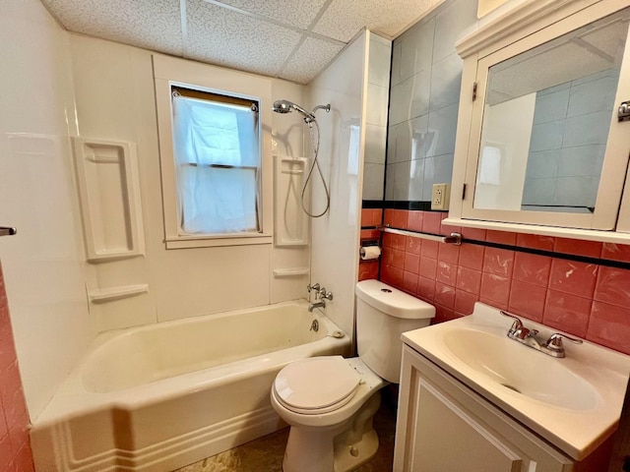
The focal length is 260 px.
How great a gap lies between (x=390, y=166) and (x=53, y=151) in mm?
1732

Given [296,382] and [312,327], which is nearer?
[296,382]

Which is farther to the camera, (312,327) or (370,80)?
(312,327)

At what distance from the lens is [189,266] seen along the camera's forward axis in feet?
6.00

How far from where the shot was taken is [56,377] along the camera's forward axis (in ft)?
3.89

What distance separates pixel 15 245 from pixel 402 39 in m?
1.99

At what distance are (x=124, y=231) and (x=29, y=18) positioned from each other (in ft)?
3.40

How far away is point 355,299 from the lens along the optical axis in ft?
5.15

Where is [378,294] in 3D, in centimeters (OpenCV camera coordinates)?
(33, 30, 133)

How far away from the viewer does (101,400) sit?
113 centimetres

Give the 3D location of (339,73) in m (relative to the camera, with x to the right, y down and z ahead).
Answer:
(0.15, -1.02, 1.62)

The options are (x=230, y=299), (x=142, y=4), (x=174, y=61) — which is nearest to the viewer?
(x=142, y=4)

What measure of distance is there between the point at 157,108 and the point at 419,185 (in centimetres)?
163

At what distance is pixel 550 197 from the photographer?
88cm

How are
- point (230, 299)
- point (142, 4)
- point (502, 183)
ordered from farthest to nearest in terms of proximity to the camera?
point (230, 299), point (142, 4), point (502, 183)

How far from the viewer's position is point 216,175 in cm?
182

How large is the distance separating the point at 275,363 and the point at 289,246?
945 millimetres

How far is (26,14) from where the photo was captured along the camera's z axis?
108 centimetres

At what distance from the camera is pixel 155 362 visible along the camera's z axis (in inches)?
68.3

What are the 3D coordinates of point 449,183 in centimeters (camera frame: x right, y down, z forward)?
(63, -25, 122)

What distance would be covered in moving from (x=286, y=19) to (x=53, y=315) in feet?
5.85

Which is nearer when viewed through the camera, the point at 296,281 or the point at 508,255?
the point at 508,255

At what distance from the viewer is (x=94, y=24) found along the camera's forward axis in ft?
4.37
